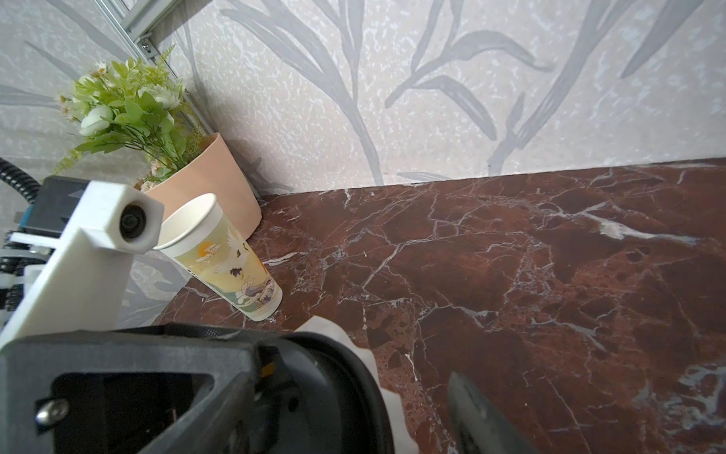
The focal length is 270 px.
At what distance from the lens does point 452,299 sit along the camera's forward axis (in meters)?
0.302

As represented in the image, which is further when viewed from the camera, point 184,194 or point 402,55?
point 184,194

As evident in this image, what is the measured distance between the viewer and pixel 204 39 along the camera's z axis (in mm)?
483

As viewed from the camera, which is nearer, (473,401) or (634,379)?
(473,401)

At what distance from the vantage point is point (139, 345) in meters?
0.089

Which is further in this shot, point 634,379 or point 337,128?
point 337,128

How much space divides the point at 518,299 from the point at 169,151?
22.45 inches

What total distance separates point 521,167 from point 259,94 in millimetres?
477

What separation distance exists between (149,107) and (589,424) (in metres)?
0.620

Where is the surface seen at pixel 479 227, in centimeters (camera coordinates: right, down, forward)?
(15.1, 0.1, 35.9)

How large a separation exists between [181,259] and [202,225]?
0.151ft

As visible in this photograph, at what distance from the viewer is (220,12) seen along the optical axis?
438 mm

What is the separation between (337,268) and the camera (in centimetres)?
40.5

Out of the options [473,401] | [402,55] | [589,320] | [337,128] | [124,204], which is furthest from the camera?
[337,128]

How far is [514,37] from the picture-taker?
32.9 centimetres

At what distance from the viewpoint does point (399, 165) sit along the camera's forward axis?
50.2 centimetres

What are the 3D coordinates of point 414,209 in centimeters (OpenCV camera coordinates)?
(8.0, -2.5, 43.2)

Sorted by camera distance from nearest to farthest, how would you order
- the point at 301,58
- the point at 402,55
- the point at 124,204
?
the point at 124,204 < the point at 402,55 < the point at 301,58

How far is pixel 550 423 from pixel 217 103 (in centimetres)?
70.3

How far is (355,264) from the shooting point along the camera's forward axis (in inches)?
15.59

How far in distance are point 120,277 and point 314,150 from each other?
1.485ft

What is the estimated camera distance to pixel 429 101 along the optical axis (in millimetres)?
411

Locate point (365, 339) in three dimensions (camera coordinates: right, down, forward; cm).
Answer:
(0.2, 12.1, 30.7)
